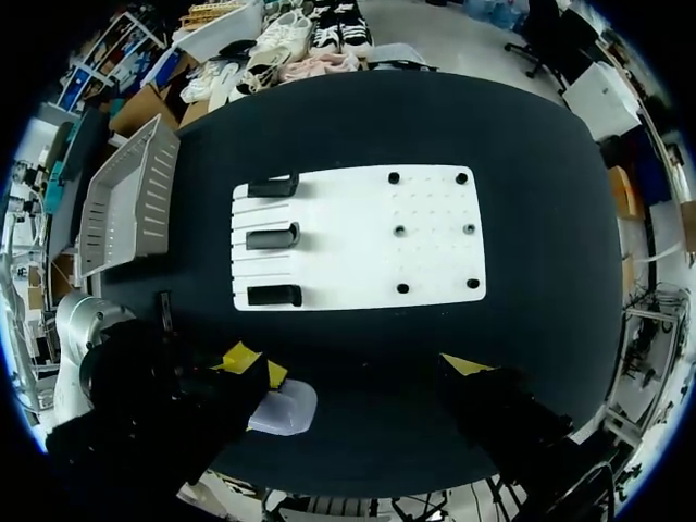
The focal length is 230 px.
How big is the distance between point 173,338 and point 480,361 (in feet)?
1.035

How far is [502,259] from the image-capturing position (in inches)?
9.25

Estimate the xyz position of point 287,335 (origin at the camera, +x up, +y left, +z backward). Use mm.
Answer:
(-74, 78, -259)

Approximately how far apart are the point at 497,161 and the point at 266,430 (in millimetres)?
362

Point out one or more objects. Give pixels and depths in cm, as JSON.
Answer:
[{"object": "board", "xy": [348, 208], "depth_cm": 24.3}, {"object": "case", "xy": [285, 408], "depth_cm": 10.4}]

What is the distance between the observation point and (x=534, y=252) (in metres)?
0.230

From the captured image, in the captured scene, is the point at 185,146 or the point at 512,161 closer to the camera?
the point at 512,161

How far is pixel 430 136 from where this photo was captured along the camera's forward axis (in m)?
0.242

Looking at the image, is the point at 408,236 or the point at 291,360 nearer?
the point at 408,236

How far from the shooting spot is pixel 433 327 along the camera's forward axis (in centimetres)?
24.4

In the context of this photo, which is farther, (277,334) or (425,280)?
(277,334)

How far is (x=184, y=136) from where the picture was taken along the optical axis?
279 millimetres

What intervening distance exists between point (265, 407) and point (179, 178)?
375mm

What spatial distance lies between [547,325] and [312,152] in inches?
15.43

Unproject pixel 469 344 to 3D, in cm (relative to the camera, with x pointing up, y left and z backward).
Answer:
(-8.5, -13.9, -24.0)

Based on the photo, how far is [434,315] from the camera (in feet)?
0.799

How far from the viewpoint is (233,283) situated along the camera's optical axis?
0.257 meters

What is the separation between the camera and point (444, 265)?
0.235 m
